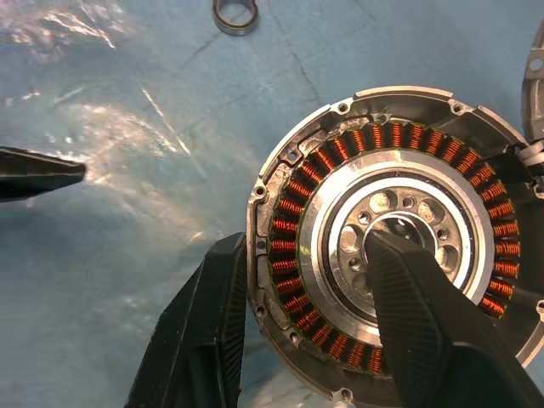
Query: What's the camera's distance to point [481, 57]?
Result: ~18.2 cm.
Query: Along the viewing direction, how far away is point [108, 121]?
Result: ~15.9 cm.
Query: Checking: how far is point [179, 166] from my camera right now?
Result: ~15.7 cm.
